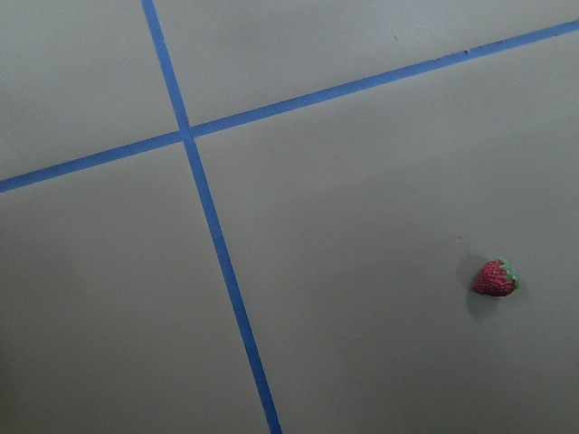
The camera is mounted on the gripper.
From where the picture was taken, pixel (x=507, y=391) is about 0.378 meters away.
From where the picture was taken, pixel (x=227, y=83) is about 0.373 meters away.
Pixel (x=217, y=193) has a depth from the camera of 0.369 meters.
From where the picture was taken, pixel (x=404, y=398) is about 0.372 meters away.
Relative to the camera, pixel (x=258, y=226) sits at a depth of 0.370 meters.
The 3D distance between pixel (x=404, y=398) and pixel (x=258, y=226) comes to 0.200 meters.
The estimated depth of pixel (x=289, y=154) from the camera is 0.374 meters.
